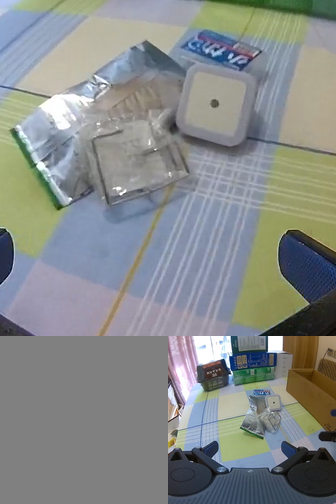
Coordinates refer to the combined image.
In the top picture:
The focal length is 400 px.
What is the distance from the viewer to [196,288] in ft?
0.862

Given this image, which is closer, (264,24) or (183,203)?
(183,203)

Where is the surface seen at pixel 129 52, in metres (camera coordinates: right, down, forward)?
(-0.034, -0.104, 0.356)

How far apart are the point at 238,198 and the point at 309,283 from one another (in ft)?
0.667

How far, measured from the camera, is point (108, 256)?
282 millimetres

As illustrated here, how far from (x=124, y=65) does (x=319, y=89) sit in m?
0.202

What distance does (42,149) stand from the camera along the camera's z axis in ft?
1.039

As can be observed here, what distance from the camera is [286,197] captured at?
1.019 feet

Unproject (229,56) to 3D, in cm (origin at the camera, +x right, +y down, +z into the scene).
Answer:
(6.1, -10.9, 38.8)

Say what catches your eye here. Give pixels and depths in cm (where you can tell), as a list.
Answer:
- wire clip (137,162)
- white square night light (216,104): 33.7 cm
- blue packet (221,50): 39.4 cm
- silver foil pouch (61,129): 31.7 cm

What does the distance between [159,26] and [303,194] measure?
0.294 m

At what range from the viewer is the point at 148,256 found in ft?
0.922

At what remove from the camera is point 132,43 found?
1.538ft

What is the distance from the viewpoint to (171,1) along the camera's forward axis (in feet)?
1.759

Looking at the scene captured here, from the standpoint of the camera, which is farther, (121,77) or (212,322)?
(121,77)

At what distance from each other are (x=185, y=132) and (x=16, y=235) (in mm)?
163

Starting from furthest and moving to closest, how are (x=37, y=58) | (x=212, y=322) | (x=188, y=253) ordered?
(x=37, y=58) → (x=188, y=253) → (x=212, y=322)

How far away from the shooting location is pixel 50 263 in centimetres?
27.7
